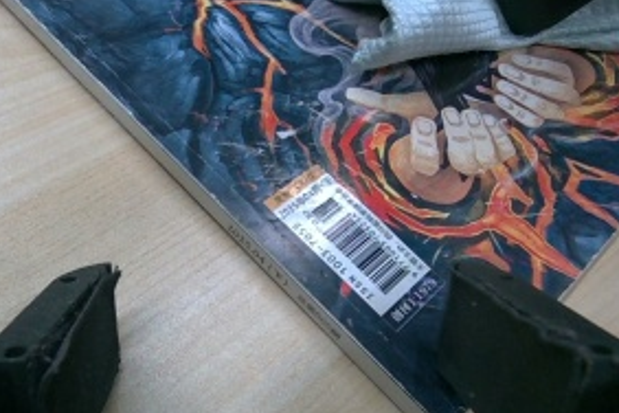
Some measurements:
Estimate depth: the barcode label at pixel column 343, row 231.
11.6 cm
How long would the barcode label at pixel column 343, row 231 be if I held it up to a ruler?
3.8 cm
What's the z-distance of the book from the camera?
12.6 cm
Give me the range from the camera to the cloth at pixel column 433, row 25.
14.3 cm
